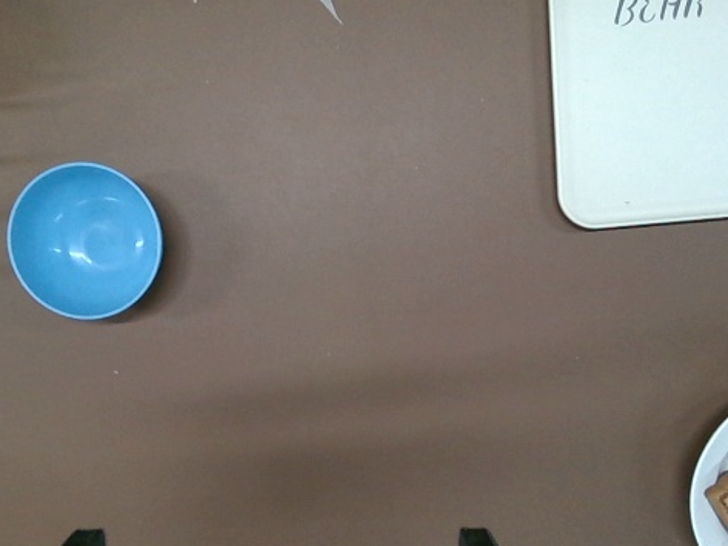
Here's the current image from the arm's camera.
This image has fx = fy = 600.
Question: How far is the spot at x=88, y=86 from the spot at x=365, y=126 in centimeters?
Answer: Roughly 25.7 cm.

Question: Estimate depth: the spot at x=16, y=126. I need it in centimeters.
Answer: Roughly 53.9 cm.

Question: Checking: how far is the spot at x=200, y=474 from my camera right now in centimeters?
Answer: Roughly 55.8 cm.

Question: Could you check if the spot at x=347, y=460 is closer to the camera than 31 cm? Yes or no?
Answer: No.

Question: How much distance separates the camera from the spot at x=462, y=340 in centimeters?
Answer: Roughly 56.6 cm.

Question: Does the spot at x=365, y=3 fall at a range of less than 27 cm from the camera? Yes or no?
Answer: No.

Question: Looking at this photo, what's the depth of the spot at x=365, y=126 in centimeters?
Answer: Roughly 55.5 cm.

Question: Range to the spot at x=88, y=86 in centimeters?
Answer: Roughly 54.1 cm.

